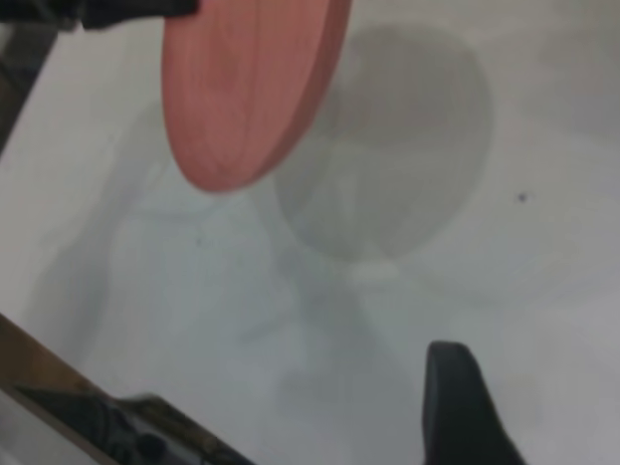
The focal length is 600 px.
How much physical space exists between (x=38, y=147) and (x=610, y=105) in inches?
26.42

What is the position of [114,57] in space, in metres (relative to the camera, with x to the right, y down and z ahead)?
(-0.244, -0.219, 0.763)

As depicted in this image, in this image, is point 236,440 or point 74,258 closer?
point 236,440

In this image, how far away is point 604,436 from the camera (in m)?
0.337

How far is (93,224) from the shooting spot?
0.667 meters

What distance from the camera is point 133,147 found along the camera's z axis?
2.213 ft

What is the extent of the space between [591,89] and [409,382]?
0.762 feet

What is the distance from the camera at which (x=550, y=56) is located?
0.437m

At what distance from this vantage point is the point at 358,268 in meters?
0.461

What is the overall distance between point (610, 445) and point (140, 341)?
39.4cm

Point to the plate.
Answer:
[248,81]

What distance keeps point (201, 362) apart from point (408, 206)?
0.219 m

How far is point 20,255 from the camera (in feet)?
2.376

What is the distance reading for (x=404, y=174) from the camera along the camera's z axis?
468mm

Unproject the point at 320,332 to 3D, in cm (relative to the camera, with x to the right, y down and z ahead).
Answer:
(0.8, 7.6, 46.0)

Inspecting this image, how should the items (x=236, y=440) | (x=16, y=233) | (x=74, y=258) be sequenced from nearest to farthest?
(x=236, y=440) → (x=74, y=258) → (x=16, y=233)

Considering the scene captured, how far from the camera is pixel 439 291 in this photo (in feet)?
1.376

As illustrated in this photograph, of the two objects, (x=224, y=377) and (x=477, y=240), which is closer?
(x=477, y=240)
